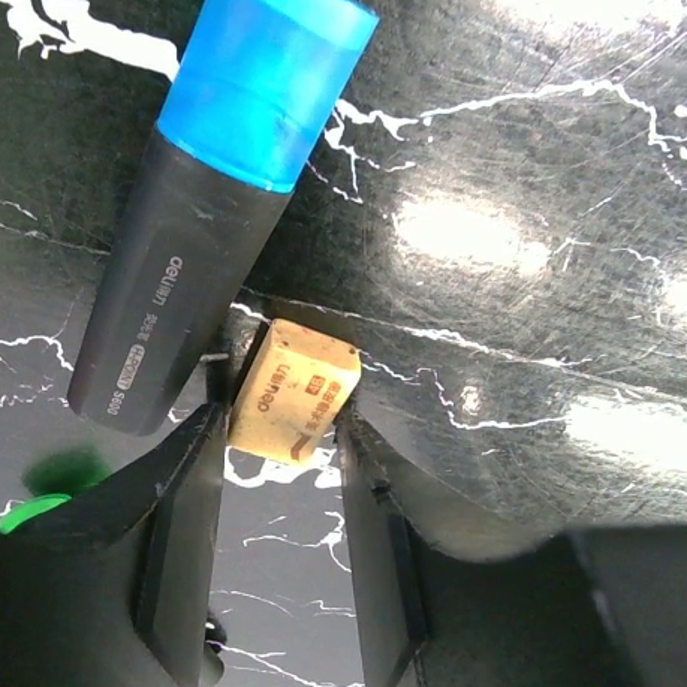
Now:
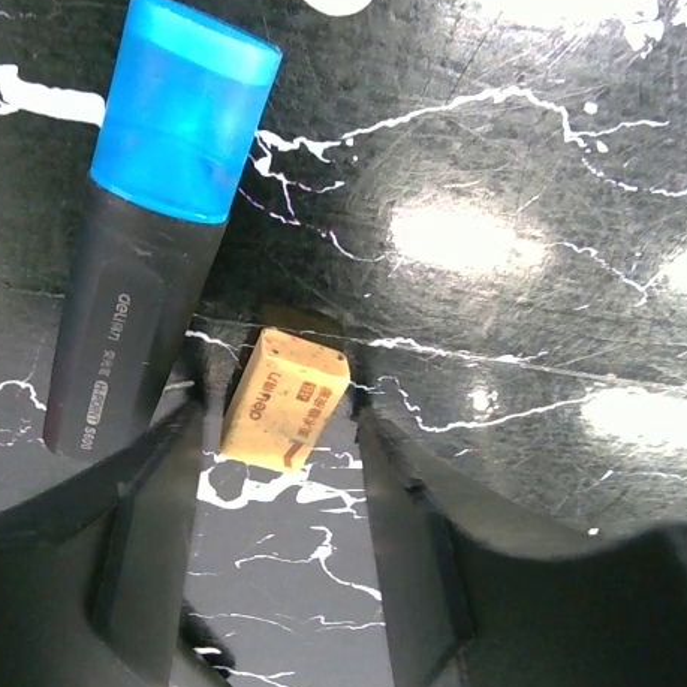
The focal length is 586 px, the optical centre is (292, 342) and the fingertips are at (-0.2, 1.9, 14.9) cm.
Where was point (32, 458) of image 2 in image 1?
[50, 418]
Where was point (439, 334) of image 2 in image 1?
[485, 330]
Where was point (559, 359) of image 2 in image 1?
[601, 368]
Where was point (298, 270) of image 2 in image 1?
[353, 250]
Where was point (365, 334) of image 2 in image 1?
[411, 323]
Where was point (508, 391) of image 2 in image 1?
[545, 394]
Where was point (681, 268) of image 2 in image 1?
out of view
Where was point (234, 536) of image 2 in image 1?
[246, 515]
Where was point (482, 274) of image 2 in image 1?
[540, 273]
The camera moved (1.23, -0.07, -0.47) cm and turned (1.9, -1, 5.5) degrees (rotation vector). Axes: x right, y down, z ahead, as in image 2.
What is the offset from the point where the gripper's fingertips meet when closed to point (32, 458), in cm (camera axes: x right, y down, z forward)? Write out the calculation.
In image 1: (50, 418)
Lens distortion: small
Corrected for the turn = (50, 418) rotated by (-1.9, 1, -5.5) degrees = (70, 460)
Shift in x = 70 - 32 = 38 px
Pixels from centre = 70 - 292 = -222 px
Depth = (focal length · move right - pixels from centre · move ahead) / shift = (586 · 1.23 - (-222) · (-0.47)) / 38 = (720.78 - 104.34) / 38 = 616.44 / 38 = 16.2 cm
Right of the camera = (x - centre x) · depth / focal length = (32 - 292) · 16.2 / 586 = -7.2 cm
Down from the camera = (y - centre y) · depth / focal length = (458 - 342) · 16.2 / 586 = 3.2 cm
From the fingertips = (right, down, depth) - fingertips = (-7.2, 3.2, 16.2) - (-0.2, 1.9, 14.9) = (-7.0, 1.3, 1.3) cm
If I closed now, would that point be between the fingertips? no
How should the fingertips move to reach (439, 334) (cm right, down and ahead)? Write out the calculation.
In image 1: (485, 330)
Lens distortion: small
Corrected for the turn = (485, 330) rotated by (-1.9, 1, -5.5) degrees = (495, 330)
Shift in x = 495 - 439 = 56 px
Pixels from centre = 495 - 292 = 203 px
Depth = (focal length · move right - pixels from centre · move ahead) / shift = (586 · 1.23 - 203 · (-0.47)) / 56 = (720.78 - (-95.41)) / 56 = 816.19 / 56 = 14.6 cm
Right of the camera = (x - centre x) · depth / focal length = (439 - 292) · 14.6 / 586 = 3.7 cm
Down from the camera = (y - centre y) · depth / focal length = (334 - 342) · 14.6 / 586 = -0.2 cm
From the fingertips = (right, down, depth) - fingertips = (3.7, -0.2, 14.6) - (-0.2, 1.9, 14.9) = (3.9, -2.1, -0.3) cm
If I closed now, would that point be between the fingertips? maybe
